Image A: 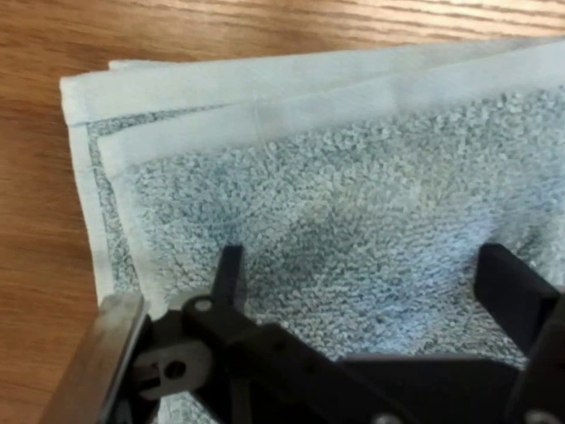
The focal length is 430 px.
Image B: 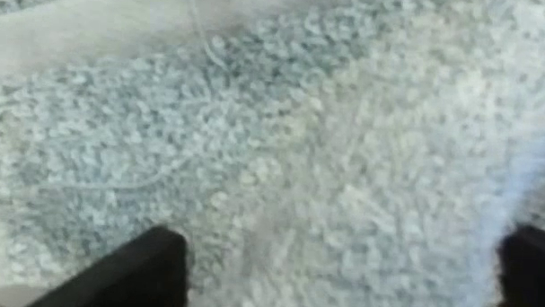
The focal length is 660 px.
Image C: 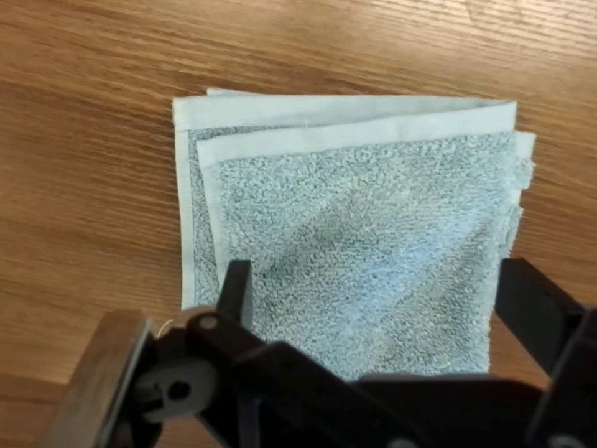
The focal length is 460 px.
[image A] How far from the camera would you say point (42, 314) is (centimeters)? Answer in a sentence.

The image puts point (42, 314) at a depth of 18.1 centimeters.

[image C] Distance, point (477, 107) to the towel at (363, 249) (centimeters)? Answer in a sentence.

The distance of point (477, 107) from the towel at (363, 249) is about 9.9 centimeters.

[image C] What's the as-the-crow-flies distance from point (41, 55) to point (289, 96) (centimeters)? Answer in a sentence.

Between point (41, 55) and point (289, 96), the distance is 12.7 centimeters.

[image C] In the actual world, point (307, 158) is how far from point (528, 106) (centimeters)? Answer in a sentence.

Point (307, 158) and point (528, 106) sit about 12.3 centimeters from each other.

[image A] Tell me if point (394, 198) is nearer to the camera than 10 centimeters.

no

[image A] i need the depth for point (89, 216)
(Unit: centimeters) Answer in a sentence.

The camera sees point (89, 216) at a depth of 16.8 centimeters.

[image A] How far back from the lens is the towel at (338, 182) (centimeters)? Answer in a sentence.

In camera coordinates, the towel at (338, 182) has a depth of 15.9 centimeters.

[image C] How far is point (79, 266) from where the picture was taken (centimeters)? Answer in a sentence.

Measured from the camera, point (79, 266) is 26.4 centimeters away.

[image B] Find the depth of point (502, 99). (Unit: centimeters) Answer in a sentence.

The image puts point (502, 99) at a depth of 14.4 centimeters.

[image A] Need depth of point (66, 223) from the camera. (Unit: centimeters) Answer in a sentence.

Point (66, 223) has a depth from the camera of 17.2 centimeters.

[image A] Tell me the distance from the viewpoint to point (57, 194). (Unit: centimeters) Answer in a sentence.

Point (57, 194) lies at roughly 17.0 centimeters from the camera.

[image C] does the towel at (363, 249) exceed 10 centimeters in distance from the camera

yes

